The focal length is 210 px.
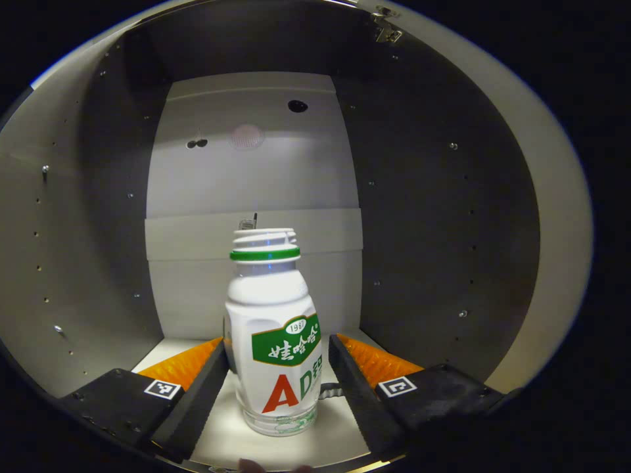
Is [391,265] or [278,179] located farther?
[278,179]

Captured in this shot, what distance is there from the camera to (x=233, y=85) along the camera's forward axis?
0.30m

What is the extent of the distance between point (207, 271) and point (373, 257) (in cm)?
25.7

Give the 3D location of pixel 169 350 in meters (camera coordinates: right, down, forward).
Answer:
(-0.220, 0.209, 0.225)

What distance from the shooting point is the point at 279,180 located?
0.32 m

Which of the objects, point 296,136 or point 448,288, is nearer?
point 448,288

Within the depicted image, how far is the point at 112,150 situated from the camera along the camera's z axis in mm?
148

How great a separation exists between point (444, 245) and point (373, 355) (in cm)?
12.8

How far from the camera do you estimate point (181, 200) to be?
0.28 m

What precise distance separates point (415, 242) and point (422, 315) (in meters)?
0.09

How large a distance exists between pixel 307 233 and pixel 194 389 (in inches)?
11.15

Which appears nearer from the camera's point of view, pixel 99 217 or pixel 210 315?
pixel 99 217

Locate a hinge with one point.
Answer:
(387, 33)

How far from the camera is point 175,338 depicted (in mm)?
266

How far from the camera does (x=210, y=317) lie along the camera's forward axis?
0.29 meters

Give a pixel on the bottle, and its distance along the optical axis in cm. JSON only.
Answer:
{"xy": [272, 328], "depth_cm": 9.0}

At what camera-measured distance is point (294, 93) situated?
1.098 feet

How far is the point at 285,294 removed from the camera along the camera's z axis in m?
0.10

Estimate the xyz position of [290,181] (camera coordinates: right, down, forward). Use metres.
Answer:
(-0.039, -0.101, 0.328)
